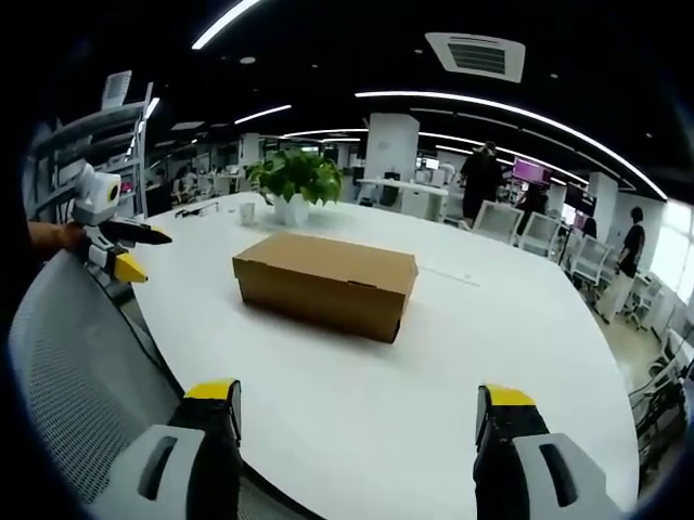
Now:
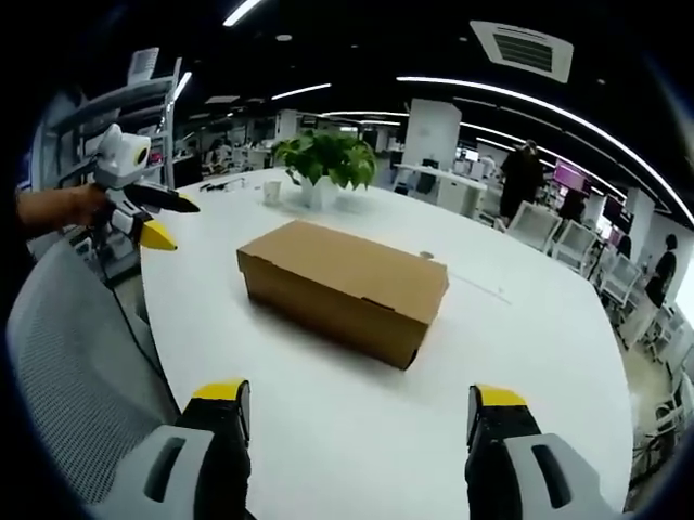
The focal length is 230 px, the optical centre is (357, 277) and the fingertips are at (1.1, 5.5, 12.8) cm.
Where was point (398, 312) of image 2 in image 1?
[379, 288]
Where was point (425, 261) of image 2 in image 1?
[396, 253]
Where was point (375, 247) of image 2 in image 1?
[353, 246]
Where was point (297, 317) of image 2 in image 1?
[290, 312]
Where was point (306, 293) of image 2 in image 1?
[297, 287]
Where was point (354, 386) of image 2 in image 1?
[344, 361]
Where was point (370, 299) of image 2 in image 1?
[354, 281]
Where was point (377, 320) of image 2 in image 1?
[362, 301]
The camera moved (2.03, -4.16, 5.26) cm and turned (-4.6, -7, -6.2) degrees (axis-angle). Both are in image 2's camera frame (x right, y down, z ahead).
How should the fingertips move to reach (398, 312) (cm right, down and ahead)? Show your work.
In image 1: (379, 288)
Lens distortion: small
Without the rotation = (379, 288) rotated by (4.6, 7, 6.2) degrees = (407, 273)
Disparity in y = 273 - 312 = -39 px
Pixels from centre = 273 - 277 = -4 px
Depth = (focal length * move down - pixels from centre * move ahead) / disparity = (230 * (-4.16) - (-4) * 5.26) / (-39) = (-956.8 - (-21.04)) / (-39) = -935.76 / (-39) = 24.0 cm
Right of the camera = (x - centre x) * depth / focal length = (398 - 357) * 24.0 / 230 = 4.3 cm
Down from the camera = (y - centre y) * depth / focal length = (312 - 277) * 24.0 / 230 = 3.7 cm
Offset = (right, down, depth) - fingertips = (4.3, 3.7, 24.0) - (1.1, 5.5, 12.8) = (3.2, -1.8, 11.2) cm
Would the fingertips close on that exact spot? no
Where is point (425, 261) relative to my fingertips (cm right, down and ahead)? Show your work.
In image 1: (396, 253)
Lens distortion: small
Without the rotation = (396, 253) rotated by (4.6, 7, 6.2) degrees = (430, 239)
Disparity in y = 239 - 261 = -22 px
Pixels from centre = 239 - 277 = -38 px
Depth = (focal length * move down - pixels from centre * move ahead) / disparity = (230 * (-4.16) - (-38) * 5.26) / (-22) = (-956.8 - (-199.88)) / (-22) = -756.92 / (-22) = 34.4 cm
Right of the camera ≈ 10.5 cm
Down from the camera ≈ -2.5 cm
Offset = (right, down, depth) - fingertips = (10.5, -2.5, 34.4) - (1.1, 5.5, 12.8) = (9.4, -8.0, 21.6) cm
Would the fingertips close on that exact spot? no
